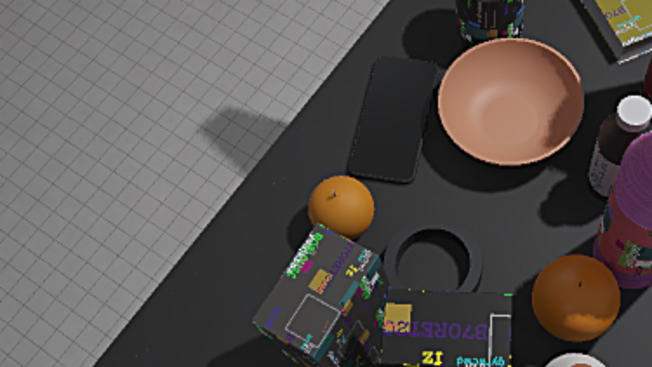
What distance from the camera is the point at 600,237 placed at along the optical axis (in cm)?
70.2

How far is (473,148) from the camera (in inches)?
32.12

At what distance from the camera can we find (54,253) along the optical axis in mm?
1646

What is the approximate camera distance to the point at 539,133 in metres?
0.822

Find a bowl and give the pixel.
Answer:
(512, 101)

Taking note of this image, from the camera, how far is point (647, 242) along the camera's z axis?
62.3cm

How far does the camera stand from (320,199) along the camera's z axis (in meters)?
0.778

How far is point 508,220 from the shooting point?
79.0 centimetres
